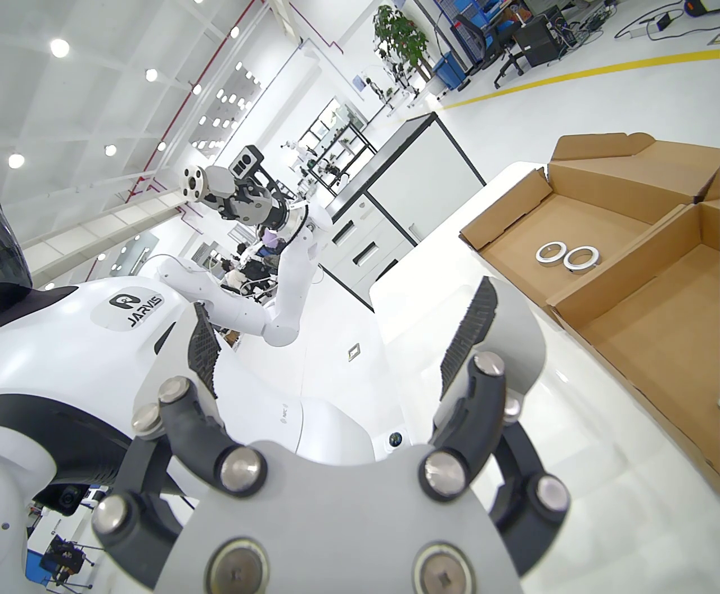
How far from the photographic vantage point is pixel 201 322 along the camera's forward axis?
109 millimetres

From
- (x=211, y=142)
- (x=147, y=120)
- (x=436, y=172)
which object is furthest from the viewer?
(x=211, y=142)

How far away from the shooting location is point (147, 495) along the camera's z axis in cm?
6.1

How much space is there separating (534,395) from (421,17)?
18.215 ft

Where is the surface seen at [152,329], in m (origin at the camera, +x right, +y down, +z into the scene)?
(-0.253, 0.053, 0.360)

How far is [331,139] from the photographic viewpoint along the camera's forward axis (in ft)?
16.99

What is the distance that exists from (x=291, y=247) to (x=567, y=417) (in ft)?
1.80

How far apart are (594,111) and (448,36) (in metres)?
3.30

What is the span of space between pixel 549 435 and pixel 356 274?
0.92 meters

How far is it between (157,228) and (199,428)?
6983mm

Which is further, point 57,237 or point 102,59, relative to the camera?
point 57,237

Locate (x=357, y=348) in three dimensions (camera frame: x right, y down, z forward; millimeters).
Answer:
(100, 456, 2089)

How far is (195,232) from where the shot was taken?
5.81 meters

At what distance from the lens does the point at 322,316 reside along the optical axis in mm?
3104

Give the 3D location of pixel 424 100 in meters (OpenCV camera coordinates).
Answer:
(1.380, -3.179, 4.381)

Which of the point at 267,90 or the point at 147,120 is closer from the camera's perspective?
the point at 147,120

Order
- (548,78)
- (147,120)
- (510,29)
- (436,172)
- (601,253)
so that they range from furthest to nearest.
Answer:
(147,120), (510,29), (548,78), (436,172), (601,253)

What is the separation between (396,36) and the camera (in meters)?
4.00

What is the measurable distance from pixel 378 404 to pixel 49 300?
1.48m

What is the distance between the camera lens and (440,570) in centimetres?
4.2

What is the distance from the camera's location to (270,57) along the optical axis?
195.12 inches

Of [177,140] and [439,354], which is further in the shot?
[177,140]

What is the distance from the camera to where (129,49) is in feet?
11.32
